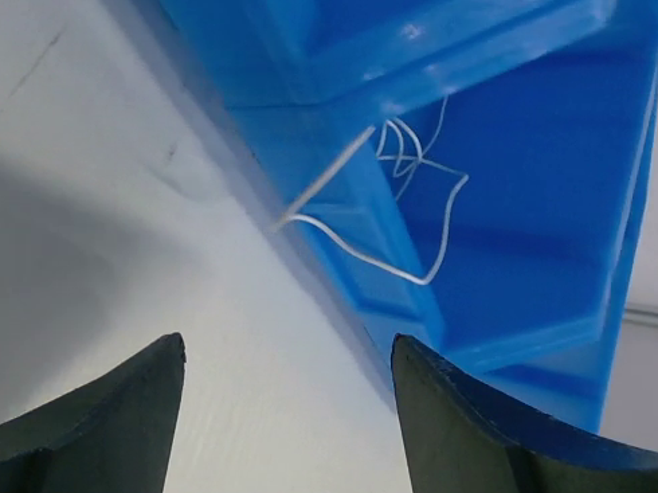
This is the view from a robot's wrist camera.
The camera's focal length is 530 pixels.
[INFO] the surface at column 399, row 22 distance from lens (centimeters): 12.2
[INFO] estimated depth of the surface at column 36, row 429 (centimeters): 7.7
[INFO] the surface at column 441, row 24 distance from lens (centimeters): 12.3
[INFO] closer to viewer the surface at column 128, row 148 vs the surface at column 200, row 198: surface at column 128, row 148
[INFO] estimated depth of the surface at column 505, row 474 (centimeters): 7.2
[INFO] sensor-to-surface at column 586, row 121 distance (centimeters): 28.8
